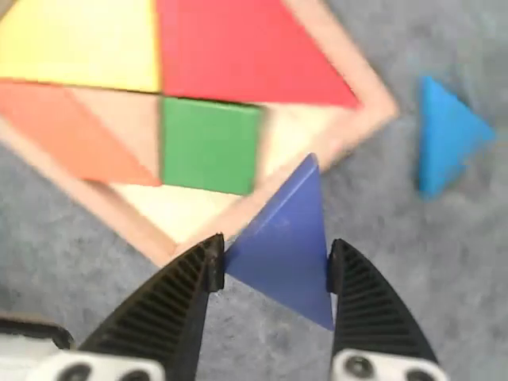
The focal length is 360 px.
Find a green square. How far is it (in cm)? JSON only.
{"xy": [211, 142], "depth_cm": 14.0}
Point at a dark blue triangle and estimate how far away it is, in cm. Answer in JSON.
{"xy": [286, 246], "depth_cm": 11.8}
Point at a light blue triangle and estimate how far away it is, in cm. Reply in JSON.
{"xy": [445, 135], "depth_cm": 13.9}
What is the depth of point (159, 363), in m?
0.08
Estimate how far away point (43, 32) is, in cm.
12.3
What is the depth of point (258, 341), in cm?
20.1
